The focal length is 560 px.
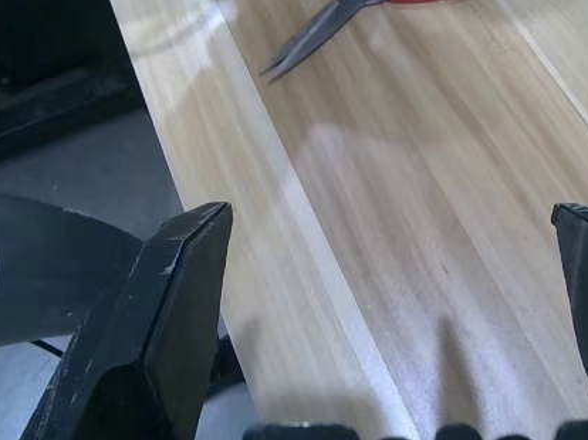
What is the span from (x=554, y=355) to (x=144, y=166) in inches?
32.85

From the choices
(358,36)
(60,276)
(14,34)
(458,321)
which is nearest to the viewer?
(458,321)

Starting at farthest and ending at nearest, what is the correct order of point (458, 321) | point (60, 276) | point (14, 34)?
1. point (14, 34)
2. point (60, 276)
3. point (458, 321)

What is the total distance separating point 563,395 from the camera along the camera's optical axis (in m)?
0.209

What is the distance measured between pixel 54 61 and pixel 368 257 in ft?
3.021

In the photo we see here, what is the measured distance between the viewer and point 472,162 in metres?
0.252

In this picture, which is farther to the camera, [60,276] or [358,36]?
[60,276]

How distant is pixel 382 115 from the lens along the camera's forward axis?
0.268 m

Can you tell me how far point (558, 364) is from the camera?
21.3 cm

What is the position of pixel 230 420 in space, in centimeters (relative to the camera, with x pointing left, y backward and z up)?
(8.3, -78.8, -27.2)

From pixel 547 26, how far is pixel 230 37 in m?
0.166

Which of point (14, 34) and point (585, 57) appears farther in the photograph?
point (14, 34)

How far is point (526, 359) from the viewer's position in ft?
0.708

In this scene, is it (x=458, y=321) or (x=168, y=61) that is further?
(x=168, y=61)

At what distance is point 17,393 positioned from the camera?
898 millimetres

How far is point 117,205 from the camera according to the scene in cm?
94.0

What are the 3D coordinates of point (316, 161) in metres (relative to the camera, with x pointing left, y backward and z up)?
(-0.011, -0.263, 0.028)

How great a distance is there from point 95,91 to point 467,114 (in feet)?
2.659

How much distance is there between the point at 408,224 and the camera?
0.245m

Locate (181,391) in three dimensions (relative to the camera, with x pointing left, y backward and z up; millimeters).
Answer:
(18, -93, -27)

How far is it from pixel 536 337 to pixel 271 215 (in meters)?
0.123

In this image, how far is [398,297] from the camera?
233 mm

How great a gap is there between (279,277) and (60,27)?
2.809ft
